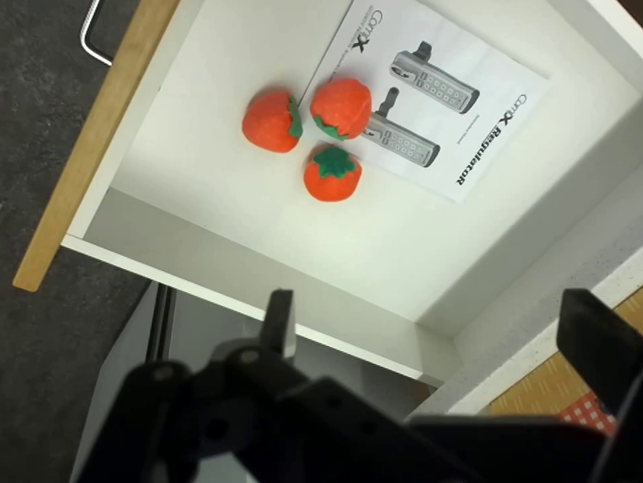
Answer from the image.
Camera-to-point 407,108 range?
I'd estimate 469 mm.
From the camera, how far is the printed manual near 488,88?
It's about 465 mm away.
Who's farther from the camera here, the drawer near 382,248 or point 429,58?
The more distant is the drawer near 382,248.
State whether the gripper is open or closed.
Open
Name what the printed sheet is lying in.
An open white drawer
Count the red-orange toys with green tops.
Three
